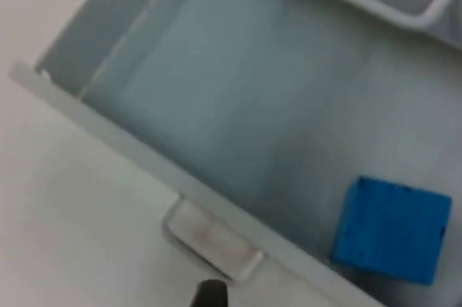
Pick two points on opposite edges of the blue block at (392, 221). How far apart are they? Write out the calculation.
Real size ≈ 5.3 cm
Edges: (380, 274), (402, 185)
Size in pixels = √((402 − 380)² + (274 − 185)²) = 92 px
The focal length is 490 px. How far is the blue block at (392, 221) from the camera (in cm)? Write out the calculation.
Depth = focal length × real size ÷ size in pixels = 490 × 5.3 ÷ 92 = 28.2 cm
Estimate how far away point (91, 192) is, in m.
0.349
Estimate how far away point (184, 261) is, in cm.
32.8
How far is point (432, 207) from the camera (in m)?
0.282
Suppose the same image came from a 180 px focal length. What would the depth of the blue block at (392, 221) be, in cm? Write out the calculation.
Depth = focal length × real size ÷ size in pixels = 180 × 5.3 ÷ 92 = 10.4 cm
